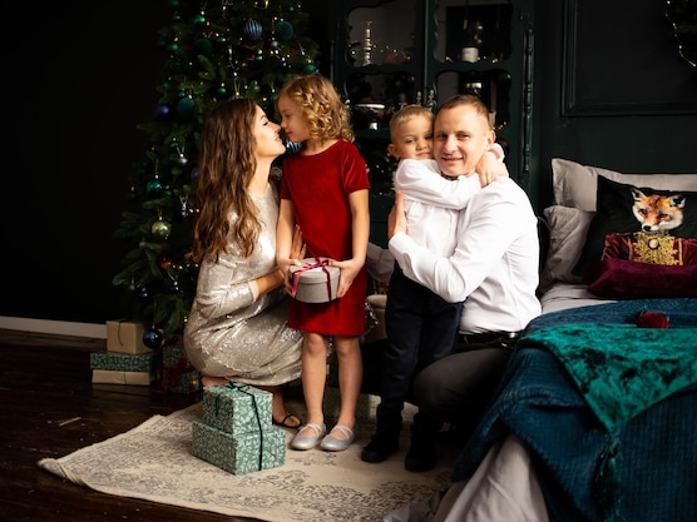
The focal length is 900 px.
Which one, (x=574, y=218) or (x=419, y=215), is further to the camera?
(x=574, y=218)

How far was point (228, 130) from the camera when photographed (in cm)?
332

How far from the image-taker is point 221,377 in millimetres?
3463

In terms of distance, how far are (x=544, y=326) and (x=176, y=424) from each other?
154cm

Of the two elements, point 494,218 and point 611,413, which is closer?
point 611,413

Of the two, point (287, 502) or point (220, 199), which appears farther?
point (220, 199)

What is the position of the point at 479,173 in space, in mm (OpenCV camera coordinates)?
(408, -273, 2826)

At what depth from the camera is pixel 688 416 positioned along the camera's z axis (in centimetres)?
211

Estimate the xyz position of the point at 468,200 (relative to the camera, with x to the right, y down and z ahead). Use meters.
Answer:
(0.37, -0.19, 2.82)

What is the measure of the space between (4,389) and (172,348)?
766mm

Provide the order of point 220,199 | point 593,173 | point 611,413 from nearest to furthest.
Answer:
1. point 611,413
2. point 220,199
3. point 593,173

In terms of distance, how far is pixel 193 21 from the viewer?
4071 millimetres

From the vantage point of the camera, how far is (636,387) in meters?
2.12

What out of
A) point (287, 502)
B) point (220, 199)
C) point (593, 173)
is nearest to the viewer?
point (287, 502)

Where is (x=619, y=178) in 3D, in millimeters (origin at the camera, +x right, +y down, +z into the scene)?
(1185, -361, 3971)

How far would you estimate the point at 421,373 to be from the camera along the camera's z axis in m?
2.69

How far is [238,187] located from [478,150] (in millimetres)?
947

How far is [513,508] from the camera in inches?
81.5

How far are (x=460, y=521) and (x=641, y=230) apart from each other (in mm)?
1802

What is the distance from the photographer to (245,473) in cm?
289

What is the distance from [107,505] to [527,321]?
1.38m

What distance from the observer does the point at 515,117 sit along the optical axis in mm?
4252

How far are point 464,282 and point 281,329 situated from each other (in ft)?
3.30
